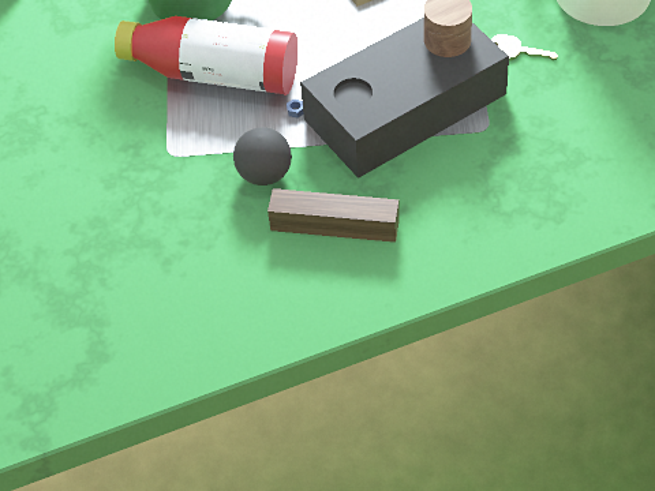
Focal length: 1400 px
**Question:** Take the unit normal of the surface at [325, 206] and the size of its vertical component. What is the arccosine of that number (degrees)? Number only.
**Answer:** 0

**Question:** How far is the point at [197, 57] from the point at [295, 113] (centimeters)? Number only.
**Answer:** 8.5

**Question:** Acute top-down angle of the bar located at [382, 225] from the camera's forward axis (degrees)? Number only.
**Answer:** 77

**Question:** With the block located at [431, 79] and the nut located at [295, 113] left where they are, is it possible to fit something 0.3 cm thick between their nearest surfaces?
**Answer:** Yes.

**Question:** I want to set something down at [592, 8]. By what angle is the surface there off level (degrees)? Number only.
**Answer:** 81

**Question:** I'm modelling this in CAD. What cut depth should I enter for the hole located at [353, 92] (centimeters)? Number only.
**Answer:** 0.5

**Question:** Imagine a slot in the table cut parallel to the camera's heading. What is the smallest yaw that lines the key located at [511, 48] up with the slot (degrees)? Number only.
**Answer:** 68

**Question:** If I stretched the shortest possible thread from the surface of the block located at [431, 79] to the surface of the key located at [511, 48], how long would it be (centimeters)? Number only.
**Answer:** 1.6

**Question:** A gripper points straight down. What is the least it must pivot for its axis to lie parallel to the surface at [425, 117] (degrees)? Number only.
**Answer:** 0

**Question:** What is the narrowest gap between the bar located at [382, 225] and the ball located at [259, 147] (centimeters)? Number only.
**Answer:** 1.2

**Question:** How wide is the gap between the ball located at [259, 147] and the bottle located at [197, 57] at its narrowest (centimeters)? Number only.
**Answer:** 4.7

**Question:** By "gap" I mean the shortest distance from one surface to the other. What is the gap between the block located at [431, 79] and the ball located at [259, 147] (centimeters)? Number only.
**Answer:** 3.2

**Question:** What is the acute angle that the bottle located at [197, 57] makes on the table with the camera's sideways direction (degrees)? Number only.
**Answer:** 13

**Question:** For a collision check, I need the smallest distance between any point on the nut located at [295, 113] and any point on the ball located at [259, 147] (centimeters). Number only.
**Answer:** 4.0

